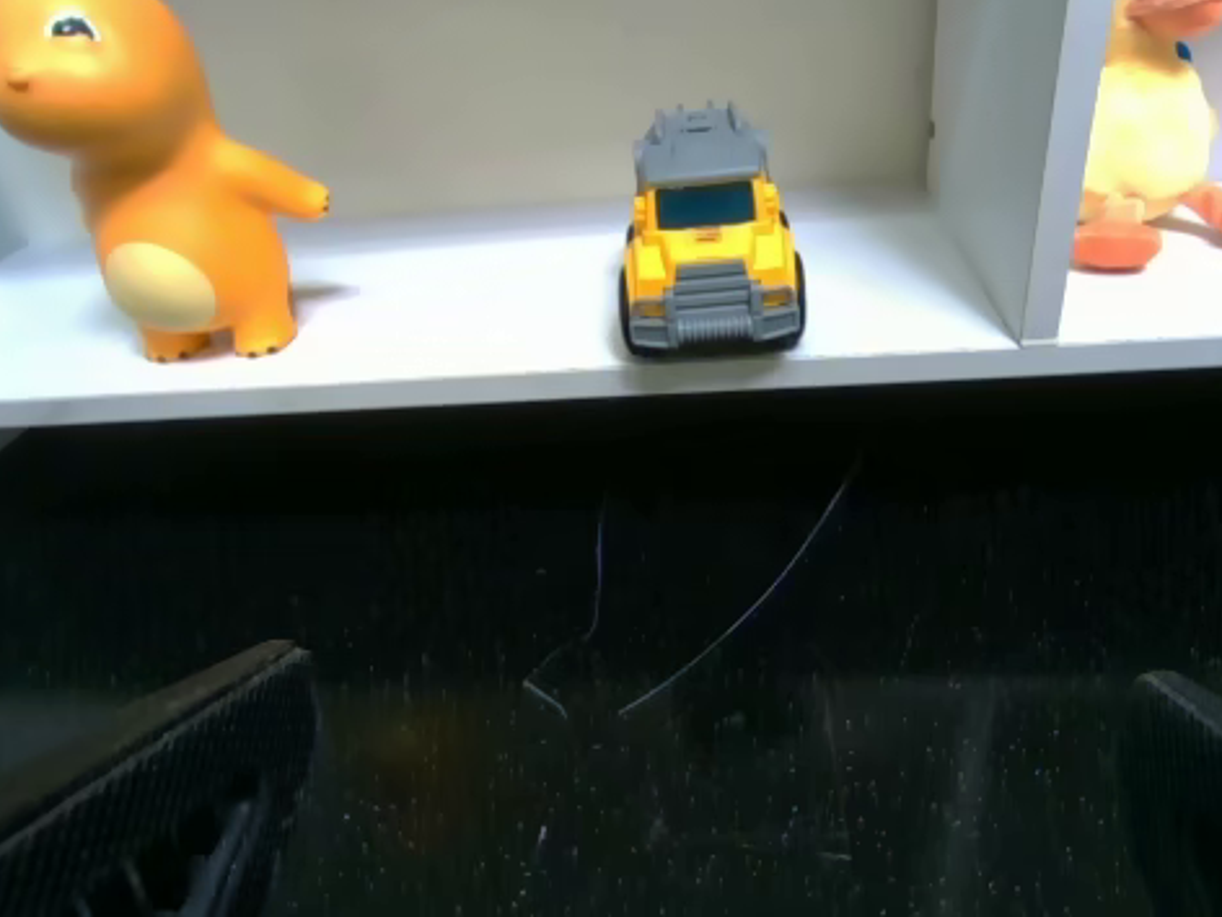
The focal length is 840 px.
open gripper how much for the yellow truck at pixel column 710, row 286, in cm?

5.3cm

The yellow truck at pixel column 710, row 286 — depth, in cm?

26.6cm

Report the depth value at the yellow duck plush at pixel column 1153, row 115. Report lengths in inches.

12.6in

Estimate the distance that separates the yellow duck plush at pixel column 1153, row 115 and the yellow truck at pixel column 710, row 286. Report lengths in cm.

19.6cm

